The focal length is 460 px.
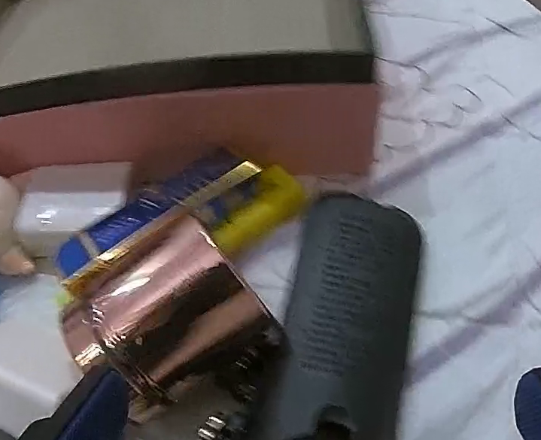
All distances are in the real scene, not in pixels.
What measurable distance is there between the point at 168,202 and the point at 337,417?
89 mm

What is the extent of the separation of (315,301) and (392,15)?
0.201 m

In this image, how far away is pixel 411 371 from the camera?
0.462ft

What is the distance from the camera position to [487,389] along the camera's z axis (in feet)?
0.437

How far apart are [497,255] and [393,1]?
0.629ft

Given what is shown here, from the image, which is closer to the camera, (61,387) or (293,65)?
(61,387)

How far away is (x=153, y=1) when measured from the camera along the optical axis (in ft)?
0.960

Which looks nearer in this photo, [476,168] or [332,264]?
[332,264]

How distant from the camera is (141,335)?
11.8cm

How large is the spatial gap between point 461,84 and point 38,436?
0.234 metres

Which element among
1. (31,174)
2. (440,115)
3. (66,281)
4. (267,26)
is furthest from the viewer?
(267,26)

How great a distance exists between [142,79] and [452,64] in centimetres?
16.6

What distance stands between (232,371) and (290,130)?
9.1 centimetres

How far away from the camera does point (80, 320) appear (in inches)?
4.78

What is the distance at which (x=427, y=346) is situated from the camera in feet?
0.477

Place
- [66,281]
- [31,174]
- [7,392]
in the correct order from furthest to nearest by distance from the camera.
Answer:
[31,174]
[66,281]
[7,392]

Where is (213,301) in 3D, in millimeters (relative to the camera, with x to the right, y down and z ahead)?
(-16, 22, 123)

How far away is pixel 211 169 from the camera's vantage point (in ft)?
0.542

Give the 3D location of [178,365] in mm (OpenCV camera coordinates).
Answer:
(-25, 39, 120)

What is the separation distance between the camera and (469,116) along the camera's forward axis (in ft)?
0.679

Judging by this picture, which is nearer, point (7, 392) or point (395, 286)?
point (7, 392)

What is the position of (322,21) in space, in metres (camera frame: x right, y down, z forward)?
(0.029, -0.120, 0.260)

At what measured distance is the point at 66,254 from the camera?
147mm
